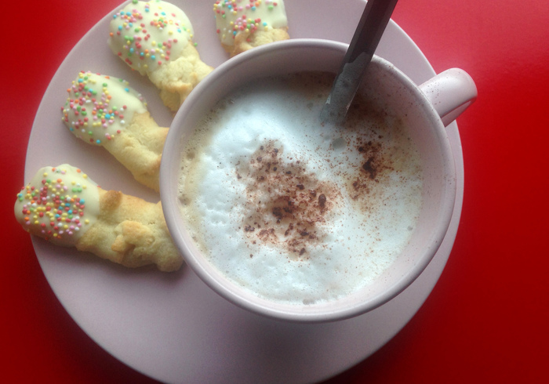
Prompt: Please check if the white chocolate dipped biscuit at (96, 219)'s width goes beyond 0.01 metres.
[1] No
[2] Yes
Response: [2]

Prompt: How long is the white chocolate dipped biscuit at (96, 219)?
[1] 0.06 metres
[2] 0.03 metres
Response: [1]

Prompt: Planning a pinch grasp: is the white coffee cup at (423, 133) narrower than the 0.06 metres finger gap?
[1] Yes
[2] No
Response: [2]

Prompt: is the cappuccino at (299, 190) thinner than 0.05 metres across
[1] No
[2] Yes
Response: [1]

